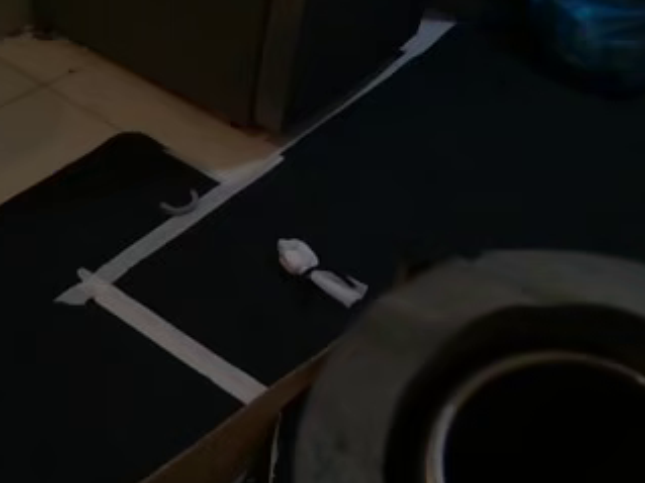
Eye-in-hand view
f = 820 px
If you measured straight from point (100,140) to point (233,287) with a ruler, what would you get? Tell me briefly.
=> The 3D distance between point (100,140) and point (233,287) comes to 12.4 inches.
What's the camera depth reading for point (124,150)? Tell me briefly.
=> The estimated depth of point (124,150) from the camera is 43.0 inches.
Checking: how far is point (124,150) from point (29,219)? Tell me briefly.
=> The straight-line distance between point (124,150) and point (29,219) is 7.1 inches.
